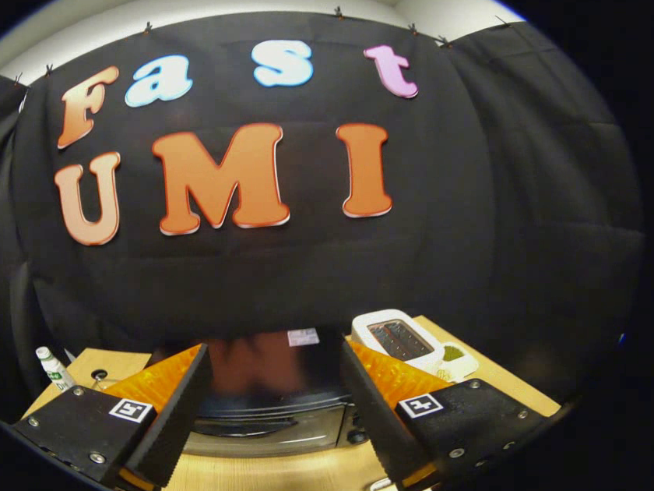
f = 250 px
Question: The dark grille near (399,338) is how far from the camera? [cm] Number only.
Answer: 40.4

Question: What's nearer the camera in this picture, the spot at pixel (253,212) or the spot at pixel (452,85)?
Answer: spot at pixel (253,212)

Question: What depth would a depth sensor at the camera report for the spot at pixel (429,79)? [cm] Number only.
Answer: 68.5

Question: How far does the camera sit from the spot at pixel (168,224)? [cm] Number only.
Answer: 56.3

Question: Give me the depth of the spot at pixel (86,282). [cm] Number only.
Answer: 53.1

